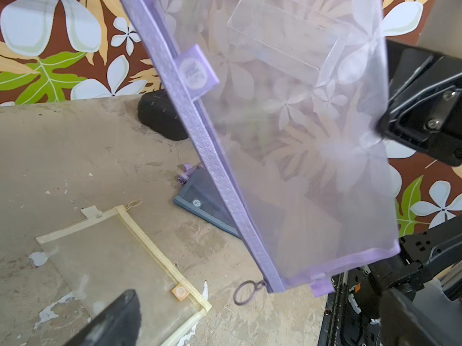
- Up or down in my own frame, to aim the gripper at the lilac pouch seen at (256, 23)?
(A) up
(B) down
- A
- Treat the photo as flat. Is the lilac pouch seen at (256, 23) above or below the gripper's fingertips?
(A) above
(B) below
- A
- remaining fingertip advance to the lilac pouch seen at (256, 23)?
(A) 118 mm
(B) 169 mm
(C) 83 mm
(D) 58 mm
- C
